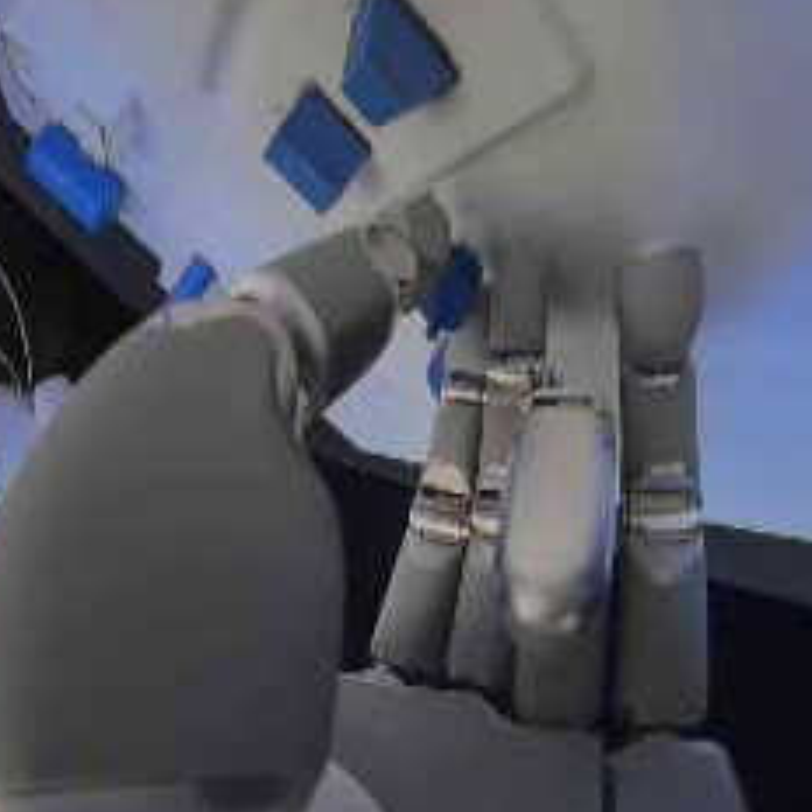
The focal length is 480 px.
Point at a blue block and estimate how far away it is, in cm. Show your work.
Location: (393, 64)
Opposite edges: (354, 20), (420, 102)
Size in the image = √((420 − 354)² + (102 − 20)²) = 105 px
Physical size ≈ 1.8 cm
Distance = focal length × physical size ÷ size in the image = 480 × 1.8 ÷ 105 = 8.2 cm
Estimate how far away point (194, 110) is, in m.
0.164
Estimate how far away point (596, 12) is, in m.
0.069
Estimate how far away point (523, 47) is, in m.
0.079
